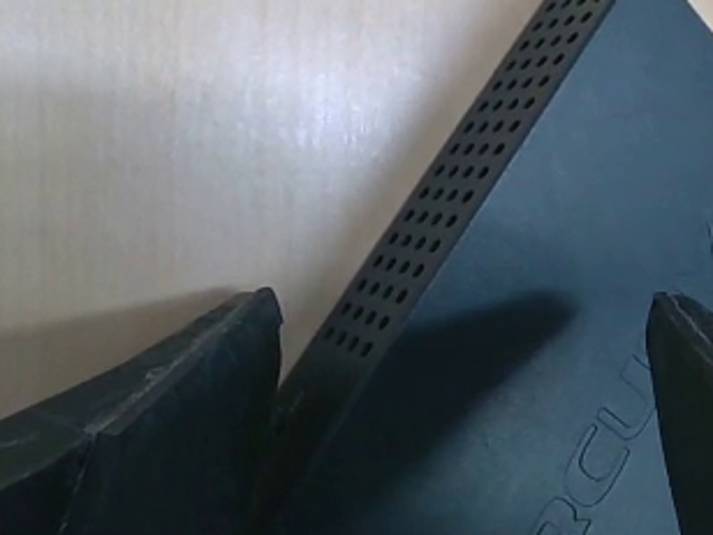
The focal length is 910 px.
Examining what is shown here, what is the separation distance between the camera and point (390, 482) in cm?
14.3

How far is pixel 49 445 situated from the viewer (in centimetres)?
9.0

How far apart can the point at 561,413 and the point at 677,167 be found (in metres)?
0.05

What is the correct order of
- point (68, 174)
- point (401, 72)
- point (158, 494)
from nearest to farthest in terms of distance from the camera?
point (158, 494) → point (68, 174) → point (401, 72)

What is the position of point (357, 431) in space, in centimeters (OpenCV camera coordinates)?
(0.1, 2.5, 14.0)

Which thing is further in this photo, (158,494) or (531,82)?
(531,82)

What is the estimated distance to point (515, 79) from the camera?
0.533ft

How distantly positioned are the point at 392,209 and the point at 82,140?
0.05 meters

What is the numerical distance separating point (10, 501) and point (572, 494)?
0.347ft

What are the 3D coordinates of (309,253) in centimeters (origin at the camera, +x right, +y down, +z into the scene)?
(-0.8, -0.3, 16.0)

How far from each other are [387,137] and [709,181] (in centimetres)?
6.2

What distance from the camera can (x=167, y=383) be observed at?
0.354 ft

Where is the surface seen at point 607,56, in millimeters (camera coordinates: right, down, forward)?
(44, -37, 152)

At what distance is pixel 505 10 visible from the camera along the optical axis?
0.17m

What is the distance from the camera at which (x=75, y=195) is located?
0.14 meters

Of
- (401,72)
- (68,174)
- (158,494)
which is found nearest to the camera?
(158,494)

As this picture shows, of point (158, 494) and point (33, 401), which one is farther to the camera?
point (33, 401)

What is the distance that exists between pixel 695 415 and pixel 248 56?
90 millimetres

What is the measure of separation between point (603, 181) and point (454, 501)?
59 mm

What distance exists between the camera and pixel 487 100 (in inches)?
6.53

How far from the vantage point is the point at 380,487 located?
0.14 m

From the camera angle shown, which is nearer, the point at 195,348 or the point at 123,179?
the point at 195,348

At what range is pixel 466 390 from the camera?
0.481 feet
